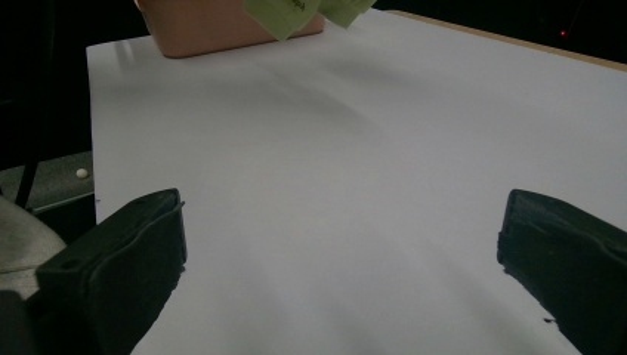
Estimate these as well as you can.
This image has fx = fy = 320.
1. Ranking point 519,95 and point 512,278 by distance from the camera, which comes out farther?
point 519,95
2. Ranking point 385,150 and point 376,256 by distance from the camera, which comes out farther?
point 385,150
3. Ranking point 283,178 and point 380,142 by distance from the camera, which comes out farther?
point 380,142
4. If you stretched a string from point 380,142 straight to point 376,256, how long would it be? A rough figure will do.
11 centimeters
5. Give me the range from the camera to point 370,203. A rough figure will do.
20 centimeters
